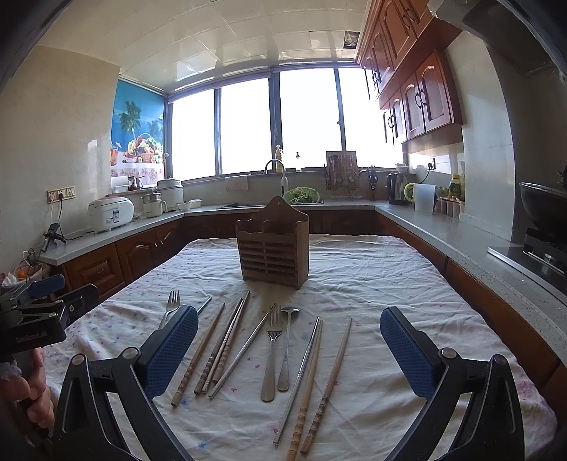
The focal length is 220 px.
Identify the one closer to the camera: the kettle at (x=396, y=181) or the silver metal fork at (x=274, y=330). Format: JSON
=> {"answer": "silver metal fork"}
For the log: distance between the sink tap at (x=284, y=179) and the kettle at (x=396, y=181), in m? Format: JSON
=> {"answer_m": 0.93}
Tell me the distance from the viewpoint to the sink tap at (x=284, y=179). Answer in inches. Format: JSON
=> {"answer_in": 72}
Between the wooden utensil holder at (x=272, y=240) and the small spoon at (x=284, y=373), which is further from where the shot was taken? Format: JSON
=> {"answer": "wooden utensil holder"}
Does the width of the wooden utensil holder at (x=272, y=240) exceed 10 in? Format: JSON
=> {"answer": false}
